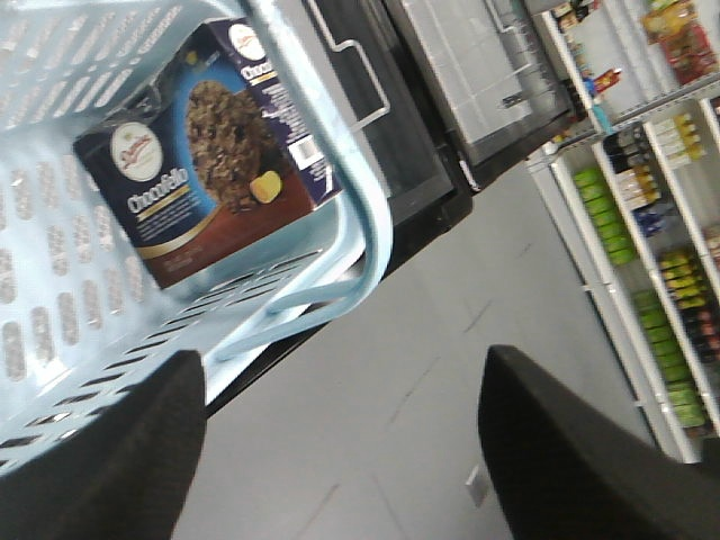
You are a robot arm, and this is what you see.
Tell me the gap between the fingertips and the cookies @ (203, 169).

256 mm

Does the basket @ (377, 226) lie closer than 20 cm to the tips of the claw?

yes

